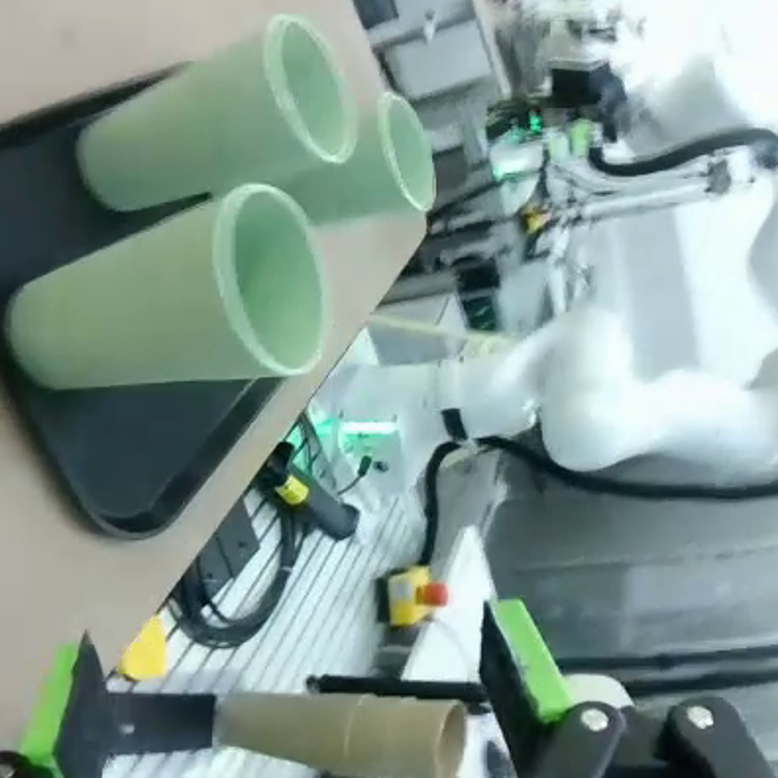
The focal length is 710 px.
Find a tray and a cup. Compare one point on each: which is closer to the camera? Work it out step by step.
Tray: pixel (130, 452), depth ≈ 43.3 cm
Cup: pixel (209, 295), depth ≈ 27.5 cm
Comparison: 27.5 < 43.3
Answer: cup
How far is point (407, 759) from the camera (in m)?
0.562
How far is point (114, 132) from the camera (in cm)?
39.3
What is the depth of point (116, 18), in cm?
48.2
